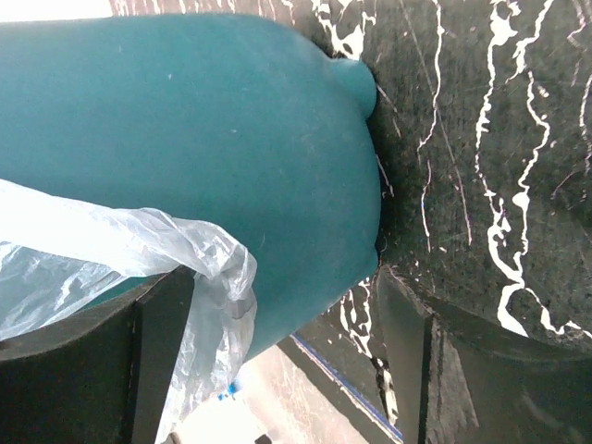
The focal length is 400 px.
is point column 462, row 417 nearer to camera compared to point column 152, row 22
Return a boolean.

true

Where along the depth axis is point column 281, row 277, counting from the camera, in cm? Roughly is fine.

Somewhere near 19 cm.

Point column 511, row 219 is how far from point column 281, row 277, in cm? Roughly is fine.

Best guess: 11 cm.

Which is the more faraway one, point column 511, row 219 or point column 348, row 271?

It would be point column 348, row 271.

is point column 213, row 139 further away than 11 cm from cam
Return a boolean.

true

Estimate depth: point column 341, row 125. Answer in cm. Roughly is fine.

Its depth is about 20 cm.

